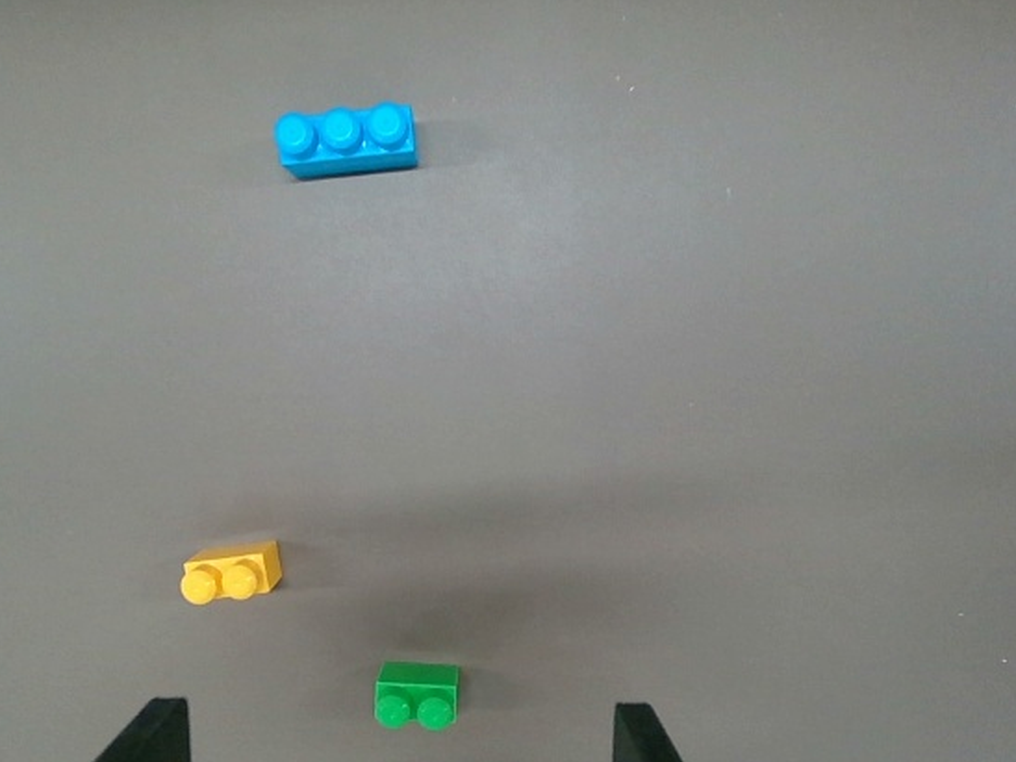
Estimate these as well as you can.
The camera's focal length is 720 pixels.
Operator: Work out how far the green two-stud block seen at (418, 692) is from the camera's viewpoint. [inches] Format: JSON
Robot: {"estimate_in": 21.5}
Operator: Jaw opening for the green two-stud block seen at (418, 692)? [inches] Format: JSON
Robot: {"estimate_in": 1.7}
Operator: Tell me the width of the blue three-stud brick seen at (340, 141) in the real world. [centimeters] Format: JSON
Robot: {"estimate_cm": 4.5}
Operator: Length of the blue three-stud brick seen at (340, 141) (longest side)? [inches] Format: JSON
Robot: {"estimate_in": 3.7}
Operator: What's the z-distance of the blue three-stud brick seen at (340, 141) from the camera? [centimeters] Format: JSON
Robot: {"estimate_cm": 48.3}
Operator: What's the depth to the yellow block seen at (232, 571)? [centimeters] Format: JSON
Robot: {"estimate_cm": 52.5}
